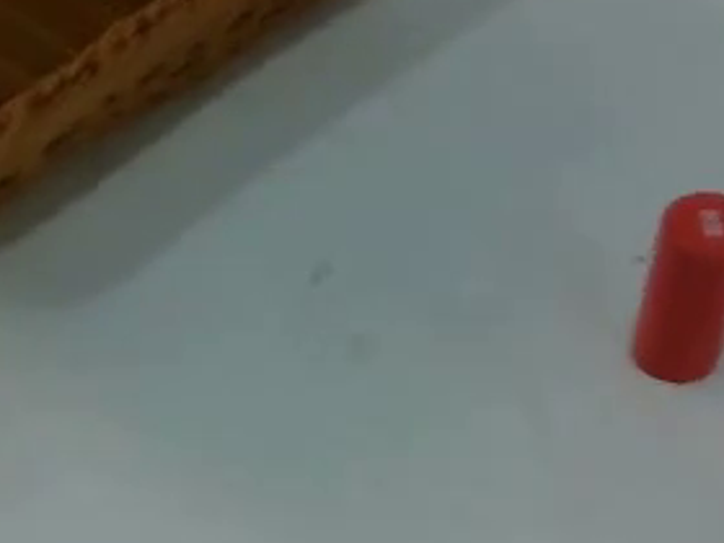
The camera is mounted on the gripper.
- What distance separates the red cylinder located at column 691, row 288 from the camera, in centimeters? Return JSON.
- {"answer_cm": 49.8}
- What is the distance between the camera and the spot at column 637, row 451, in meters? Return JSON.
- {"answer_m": 0.507}
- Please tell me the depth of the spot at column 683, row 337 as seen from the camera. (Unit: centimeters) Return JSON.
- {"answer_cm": 51.4}
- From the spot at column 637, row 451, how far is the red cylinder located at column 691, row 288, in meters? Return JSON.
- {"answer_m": 0.054}
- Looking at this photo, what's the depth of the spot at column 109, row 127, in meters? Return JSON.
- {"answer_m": 0.607}
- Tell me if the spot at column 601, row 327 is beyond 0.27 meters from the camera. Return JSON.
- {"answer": true}
